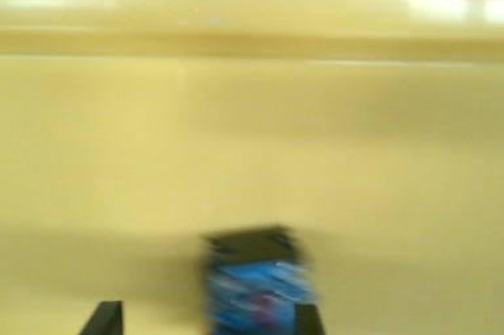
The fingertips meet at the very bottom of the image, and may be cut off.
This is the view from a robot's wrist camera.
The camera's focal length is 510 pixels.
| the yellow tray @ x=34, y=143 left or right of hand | left |
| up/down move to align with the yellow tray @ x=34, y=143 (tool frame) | 6cm up |
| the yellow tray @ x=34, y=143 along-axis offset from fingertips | 3cm |
